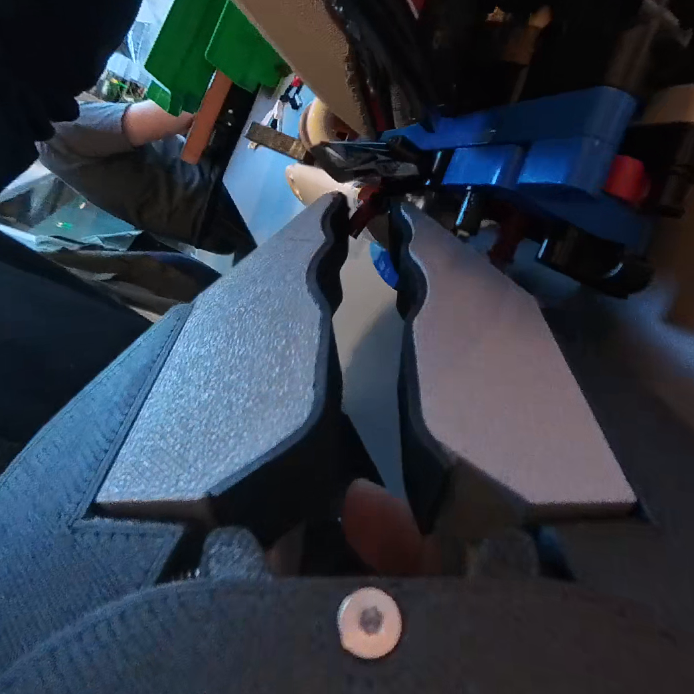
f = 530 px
- If you stretched a string from point x=50, y=157 straight to point x=265, y=433, how long would it be (centimeters)?
- 154.9 centimeters
- i need the depth for point x=50, y=157
Give it in centimeters.
- 133.4 centimeters
- What's the range from the camera to point x=4, y=271 (centimeters)?
- 24.8 centimeters
- At what distance from the camera does point x=407, y=159 appear (centimeters)?
- 11.8 centimeters
- Is the camera closer to point x=265, y=433 than to point x=311, y=683? Write 1 for yes and 0 for no.
- 0
